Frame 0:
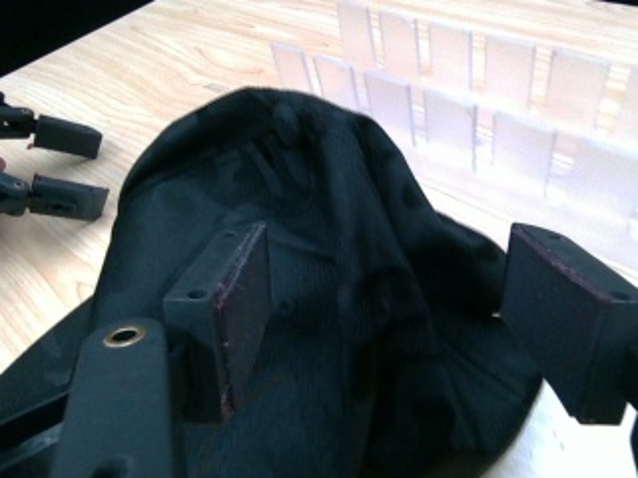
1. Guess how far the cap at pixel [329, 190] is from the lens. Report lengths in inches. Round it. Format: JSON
{"estimate_in": 5}
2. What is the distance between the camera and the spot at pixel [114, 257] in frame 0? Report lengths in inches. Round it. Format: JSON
{"estimate_in": 8}
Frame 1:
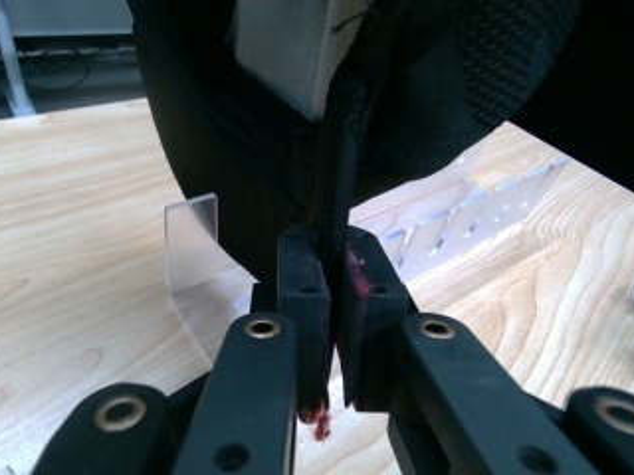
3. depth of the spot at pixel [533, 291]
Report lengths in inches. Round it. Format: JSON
{"estimate_in": 13}
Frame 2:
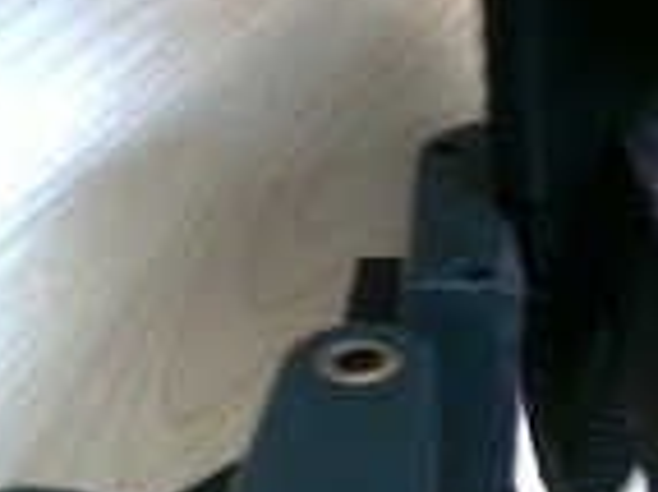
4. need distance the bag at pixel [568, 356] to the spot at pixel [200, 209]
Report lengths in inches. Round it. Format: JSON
{"estimate_in": 5}
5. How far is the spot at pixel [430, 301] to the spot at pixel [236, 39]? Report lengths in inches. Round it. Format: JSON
{"estimate_in": 7}
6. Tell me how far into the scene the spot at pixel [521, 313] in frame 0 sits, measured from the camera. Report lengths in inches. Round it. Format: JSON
{"estimate_in": 4}
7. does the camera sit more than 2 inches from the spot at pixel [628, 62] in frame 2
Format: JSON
{"estimate": true}
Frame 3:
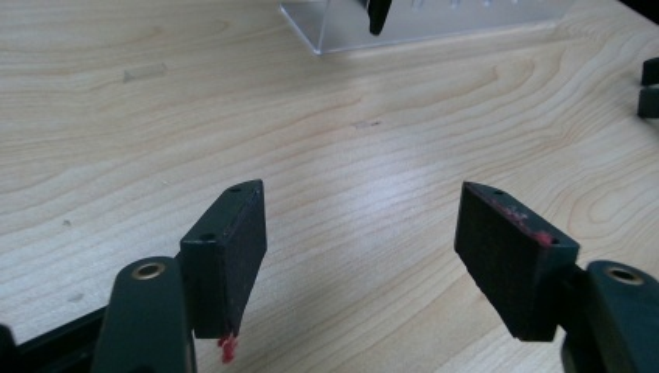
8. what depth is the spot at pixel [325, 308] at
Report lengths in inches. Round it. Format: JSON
{"estimate_in": 5}
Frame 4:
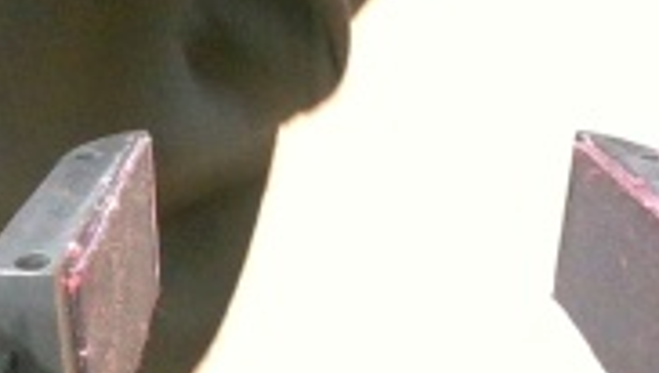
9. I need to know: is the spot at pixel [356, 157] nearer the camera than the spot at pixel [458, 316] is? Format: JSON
{"estimate": false}
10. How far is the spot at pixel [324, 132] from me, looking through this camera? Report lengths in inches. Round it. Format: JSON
{"estimate_in": 14}
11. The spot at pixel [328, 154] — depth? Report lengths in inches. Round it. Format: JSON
{"estimate_in": 14}
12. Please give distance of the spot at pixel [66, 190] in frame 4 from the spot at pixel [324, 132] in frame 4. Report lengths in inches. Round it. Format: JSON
{"estimate_in": 11}
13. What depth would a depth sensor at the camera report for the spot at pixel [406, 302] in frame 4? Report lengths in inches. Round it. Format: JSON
{"estimate_in": 11}
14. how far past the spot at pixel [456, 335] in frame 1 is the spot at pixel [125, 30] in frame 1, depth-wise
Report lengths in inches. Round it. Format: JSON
{"estimate_in": 54}
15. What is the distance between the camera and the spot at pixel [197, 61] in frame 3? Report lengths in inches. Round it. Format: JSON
{"estimate_in": 8}
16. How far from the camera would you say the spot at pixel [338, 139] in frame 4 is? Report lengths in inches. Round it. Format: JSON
{"estimate_in": 14}
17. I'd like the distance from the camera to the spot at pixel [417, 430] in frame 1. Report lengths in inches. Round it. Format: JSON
{"estimate_in": 3}
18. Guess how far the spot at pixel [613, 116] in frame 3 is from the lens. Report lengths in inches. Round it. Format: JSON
{"estimate_in": 10}
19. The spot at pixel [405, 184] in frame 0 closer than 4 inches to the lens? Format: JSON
{"estimate": false}
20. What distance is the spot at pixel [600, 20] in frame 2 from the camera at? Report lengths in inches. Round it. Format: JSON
{"estimate_in": 4}
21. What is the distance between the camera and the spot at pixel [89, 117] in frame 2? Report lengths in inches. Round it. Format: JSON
{"estimate_in": 9}
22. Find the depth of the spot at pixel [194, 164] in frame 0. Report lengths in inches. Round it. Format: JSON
{"estimate_in": 8}
